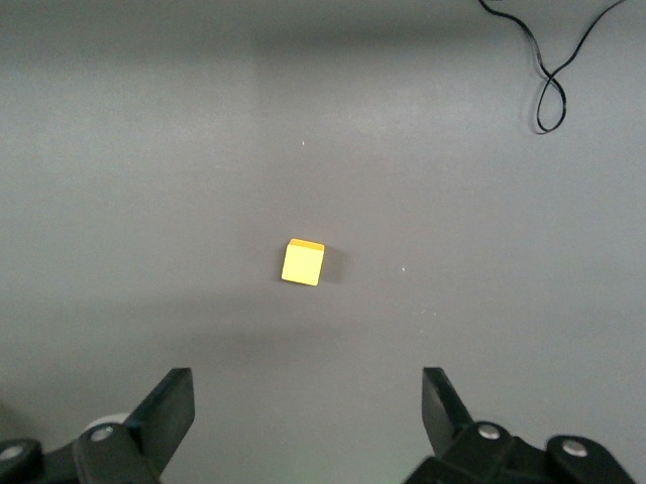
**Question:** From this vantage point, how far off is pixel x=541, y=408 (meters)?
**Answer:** 0.617 meters

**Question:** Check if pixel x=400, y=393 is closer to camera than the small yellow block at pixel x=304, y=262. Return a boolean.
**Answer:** False

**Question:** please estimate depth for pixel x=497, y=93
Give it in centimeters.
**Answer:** 53.9 centimeters

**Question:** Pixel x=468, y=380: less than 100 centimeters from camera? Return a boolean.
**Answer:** True

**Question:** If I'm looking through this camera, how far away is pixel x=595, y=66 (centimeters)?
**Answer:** 53.0 centimeters

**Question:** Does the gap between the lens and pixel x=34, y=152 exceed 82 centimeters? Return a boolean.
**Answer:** False

